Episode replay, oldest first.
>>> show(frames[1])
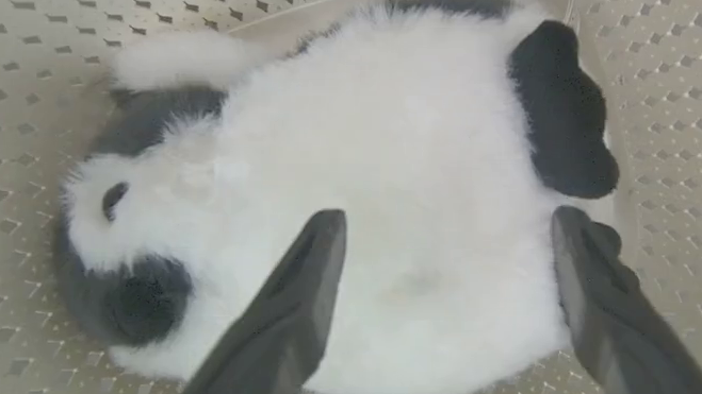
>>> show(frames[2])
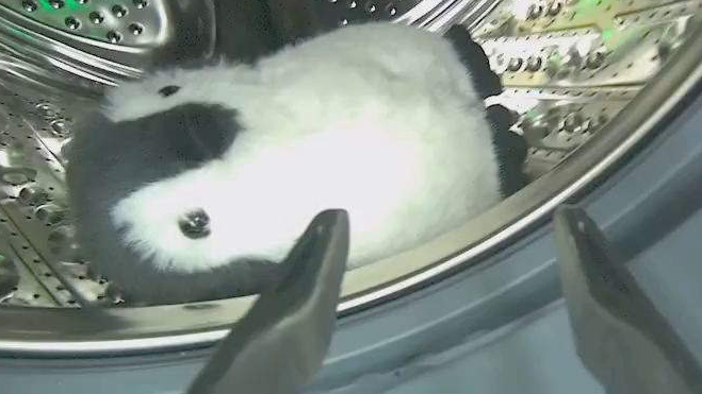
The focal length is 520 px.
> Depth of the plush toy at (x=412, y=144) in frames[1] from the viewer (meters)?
0.159 m
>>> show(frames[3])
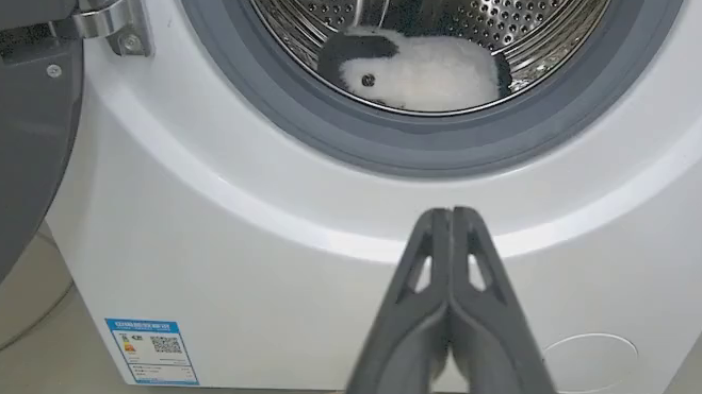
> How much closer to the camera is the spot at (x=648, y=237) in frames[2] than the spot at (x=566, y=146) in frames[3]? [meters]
0.250 m
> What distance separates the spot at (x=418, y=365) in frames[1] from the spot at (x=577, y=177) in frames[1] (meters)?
0.077 m
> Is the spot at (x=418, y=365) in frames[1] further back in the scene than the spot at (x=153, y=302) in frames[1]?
no
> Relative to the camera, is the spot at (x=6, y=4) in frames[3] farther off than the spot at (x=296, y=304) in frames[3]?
no
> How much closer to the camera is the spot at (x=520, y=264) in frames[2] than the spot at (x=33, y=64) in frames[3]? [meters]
0.160 m
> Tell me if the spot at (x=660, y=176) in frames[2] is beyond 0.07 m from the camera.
yes
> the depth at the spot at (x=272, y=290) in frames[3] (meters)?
0.502 m
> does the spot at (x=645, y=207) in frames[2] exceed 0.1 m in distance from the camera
yes
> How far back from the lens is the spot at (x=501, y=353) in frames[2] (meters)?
0.154 m
